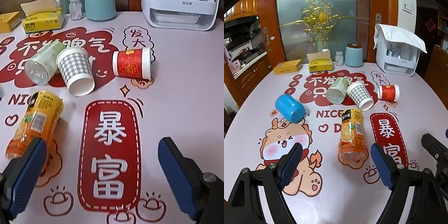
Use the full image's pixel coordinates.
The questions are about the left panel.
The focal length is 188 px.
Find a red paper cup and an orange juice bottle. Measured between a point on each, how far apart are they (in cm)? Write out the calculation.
Red paper cup: at (132, 63), depth ≈ 36.7 cm
Orange juice bottle: at (37, 124), depth ≈ 26.1 cm
Offset in the image plane ≈ 18.6 cm
Depth offset = 36.7 - 26.1 = 10.6 cm
Total distance = √(offset in the image plane² + depth offset²) = √(18.6² + 10.6²) = 21.4 cm
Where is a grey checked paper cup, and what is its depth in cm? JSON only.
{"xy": [75, 70], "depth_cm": 34.9}
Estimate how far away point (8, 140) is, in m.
0.305
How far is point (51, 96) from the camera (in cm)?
30.2
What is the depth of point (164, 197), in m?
0.225
